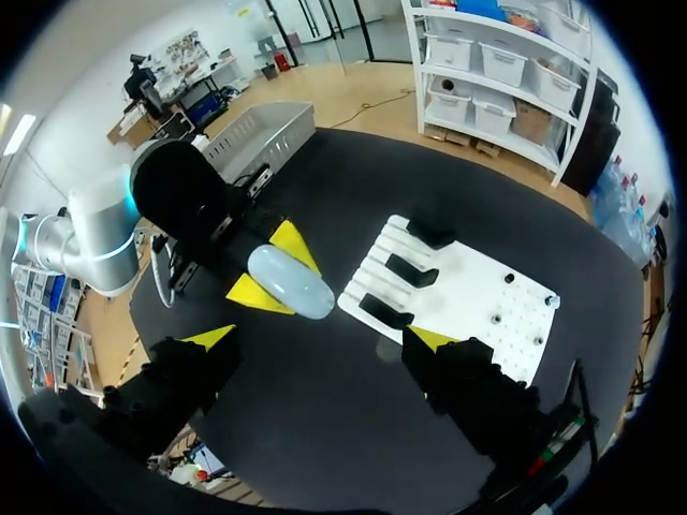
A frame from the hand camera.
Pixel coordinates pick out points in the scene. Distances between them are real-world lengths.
(1) Measure how far point (330, 299) and point (506, 144) are from each other. Round it.
Solution: 66 inches
(2) Along the viewing direction, how far away is point (213, 84)? Round it.
Solution: 100 inches
(3) camera to point (506, 144) distance pls
Round it.
Solution: 42 inches
(4) Estimate the camera's range to point (330, 299). Round it.
Solution: 5 inches
(5) From point (265, 146), how far is point (259, 255)? Round it.
Solution: 14 inches
(6) How far is point (213, 84) located from point (378, 165)? Round it.
Solution: 151 inches
(7) Quick one: depth of point (259, 255)? Round it.
Solution: 5 inches
(8) Compare point (503, 303) with point (378, 165): which one is closer to the camera?
Solution: Point (503, 303)
